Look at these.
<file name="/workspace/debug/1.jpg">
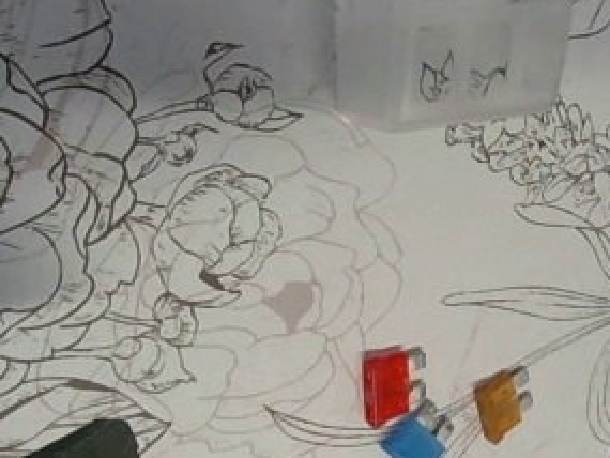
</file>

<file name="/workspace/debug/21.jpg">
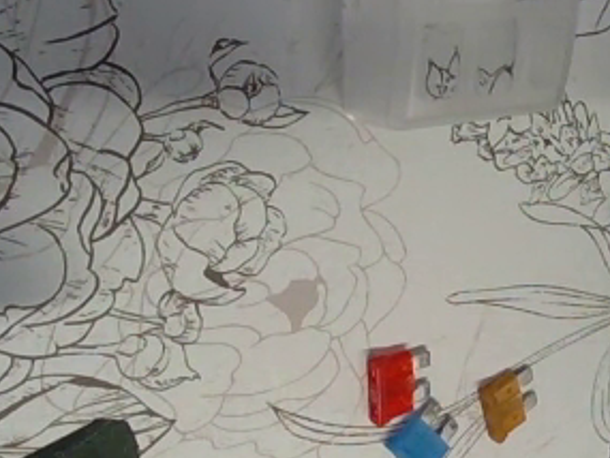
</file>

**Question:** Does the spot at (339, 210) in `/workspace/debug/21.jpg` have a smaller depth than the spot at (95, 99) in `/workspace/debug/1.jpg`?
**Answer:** no

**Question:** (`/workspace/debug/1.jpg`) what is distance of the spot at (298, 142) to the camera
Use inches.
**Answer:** 7.7 inches

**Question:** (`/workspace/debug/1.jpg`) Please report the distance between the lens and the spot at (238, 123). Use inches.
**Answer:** 7.4 inches

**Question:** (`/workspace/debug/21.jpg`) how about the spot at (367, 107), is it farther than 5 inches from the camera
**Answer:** yes

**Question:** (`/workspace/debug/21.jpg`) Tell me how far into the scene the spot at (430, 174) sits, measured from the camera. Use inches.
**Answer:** 8.4 inches

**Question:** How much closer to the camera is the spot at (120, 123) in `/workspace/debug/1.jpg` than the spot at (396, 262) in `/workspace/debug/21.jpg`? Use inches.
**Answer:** 1.5 inches

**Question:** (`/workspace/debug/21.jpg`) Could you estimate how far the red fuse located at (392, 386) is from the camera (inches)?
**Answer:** 8.6 inches

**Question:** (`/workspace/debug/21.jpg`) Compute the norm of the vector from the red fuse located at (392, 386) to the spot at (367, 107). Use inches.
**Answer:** 2.9 inches

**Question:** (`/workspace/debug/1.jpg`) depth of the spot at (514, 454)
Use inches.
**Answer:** 10.0 inches

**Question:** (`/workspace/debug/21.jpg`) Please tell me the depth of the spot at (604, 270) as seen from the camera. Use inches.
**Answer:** 9.9 inches

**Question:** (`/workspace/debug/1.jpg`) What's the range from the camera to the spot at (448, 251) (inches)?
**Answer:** 8.8 inches

